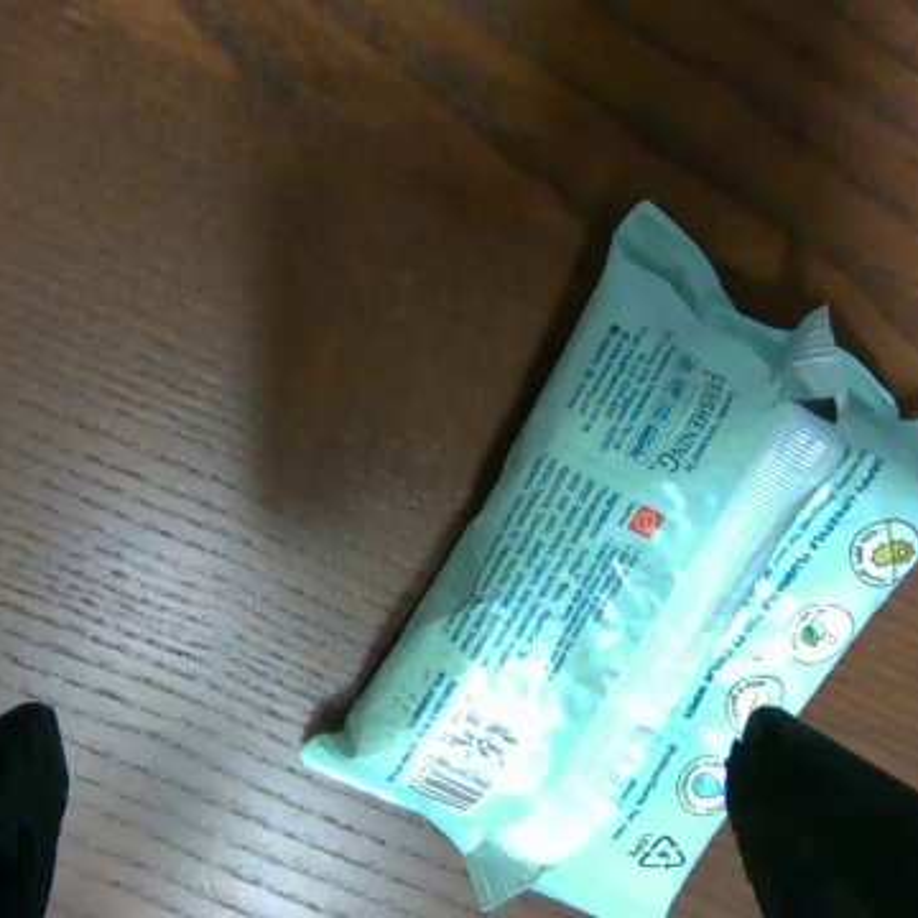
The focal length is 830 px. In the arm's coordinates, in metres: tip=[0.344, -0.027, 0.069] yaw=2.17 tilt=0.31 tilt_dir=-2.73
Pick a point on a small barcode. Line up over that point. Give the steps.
Small barcode: pixel (462, 756)
Where the gripper would land: (364, 562)
Offset right in the picture: about 0.018 m
Offset up in the picture: about -0.033 m
Picture right, in the arm's axes = (cos(yaw), sin(yaw)) = (cos(2.17), sin(2.17)) = (-0.564, 0.826)
Picture up, in the arm's axes = (-sin(yaw), cos(yaw)) = (-0.826, -0.564)
Move = offset right * picture right + offset up * picture up = 0.018 * (-0.564, 0.826) + (-0.033) * (-0.826, -0.564) = (0.017, 0.033) m
Goal = tip + move = (0.344, -0.027) + (0.017, 0.033) = (0.361, 0.006) m
Length of the move = sqrt(0.017^2 + 0.033^2) = 0.037 m
Already lined up (within 0.02 m)? 0.037 >= 0.02, so no
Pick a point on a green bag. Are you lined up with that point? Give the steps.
Green bag: pixel (699, 534)
Where the gripper would land: (364, 562)
Offset right in the picture: about 0.059 m
Offset up in the picture: about 0.013 m
Picture right, in the arm's axes = (cos(yaw), sin(yaw)) = (cos(2.17), sin(2.17)) = (-0.564, 0.826)
Picture up, in the arm's axes = (-sin(yaw), cos(yaw)) = (-0.826, -0.564)
Move = offset right * picture right + offset up * picture up = 0.059 * (-0.564, 0.826) + 0.013 * (-0.826, -0.564) = (-0.044, 0.041) m
Goal = tip + move = (0.344, -0.027) + (-0.044, 0.041) = (0.300, 0.014) m
Length of the move = sqrt((-0.044)^2 + 0.041^2) = 0.060 m
Lined up (within 0.02 m)? 0.060 >= 0.02, so no
